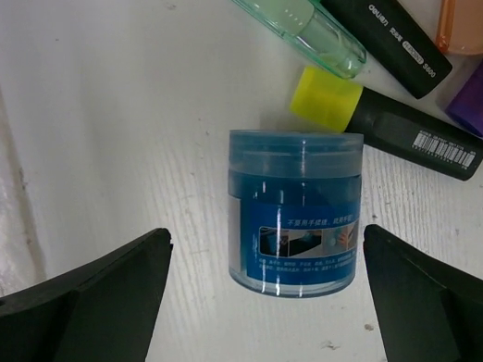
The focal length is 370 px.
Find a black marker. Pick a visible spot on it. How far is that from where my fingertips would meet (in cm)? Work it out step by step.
Where the fingertips would meet: at (266, 235), depth ≈ 14.9 cm
Black marker: at (329, 101), depth ≈ 18.7 cm
Forward = object depth − fingertip depth = 18.7 − 14.9 = 3.8 cm
Right of the fingertips ≈ 3.1 cm
Down from the fingertips ≈ -6.3 cm
Total distance = √(forward² + right² + down²) = √(3.8² + 3.1² + (-6.3)²) = 8.0 cm
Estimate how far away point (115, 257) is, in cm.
10.8
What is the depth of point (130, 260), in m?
0.11
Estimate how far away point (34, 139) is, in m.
0.22
